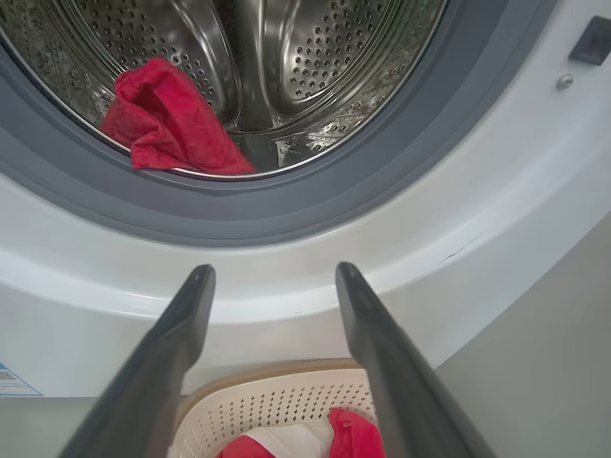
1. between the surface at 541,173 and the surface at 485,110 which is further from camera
The surface at 541,173
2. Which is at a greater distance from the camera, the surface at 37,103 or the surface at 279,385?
The surface at 279,385
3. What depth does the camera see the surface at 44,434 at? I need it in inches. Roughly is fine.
14 inches
